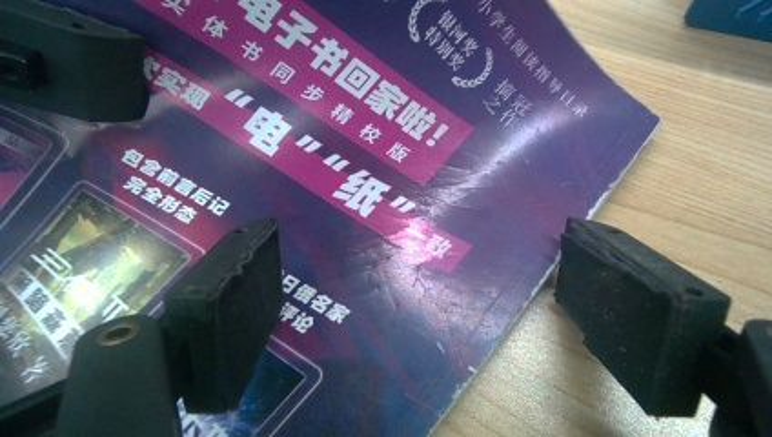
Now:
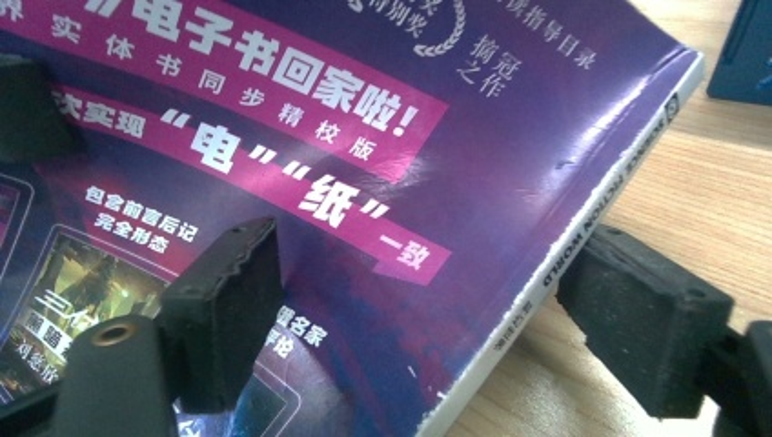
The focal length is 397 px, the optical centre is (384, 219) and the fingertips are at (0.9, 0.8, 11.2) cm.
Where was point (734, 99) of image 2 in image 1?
[710, 28]
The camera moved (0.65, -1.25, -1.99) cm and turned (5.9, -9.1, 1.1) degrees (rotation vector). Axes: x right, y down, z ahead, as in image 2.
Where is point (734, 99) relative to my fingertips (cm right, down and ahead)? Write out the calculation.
In image 1: (710, 28)
Lens distortion: small
Without the rotation = (710, 28) rotated by (-5.9, 9.1, -1.1) degrees = (808, 43)
Shift in x = 808 − 734 = 74 px
Pixels from centre = 808 − 384 = 424 px
Depth = (focal length × move right − pixels from centre × move ahead) ÷ shift = (397 × 0.65 − 424 × (-1.99)) ÷ 74 = (258.05 − (-843.76)) ÷ 74 = 1101.81 ÷ 74 = 14.9 cm
Right of the camera ≈ 13.3 cm
Down from the camera ≈ -4.6 cm
From the fingertips = (right, down, depth) − fingertips = (13.3, -4.6, 14.9) − (0.9, 0.8, 11.2) = (12.4, -5.4, 3.7) cm
Would the fingertips close on that exact spot? no
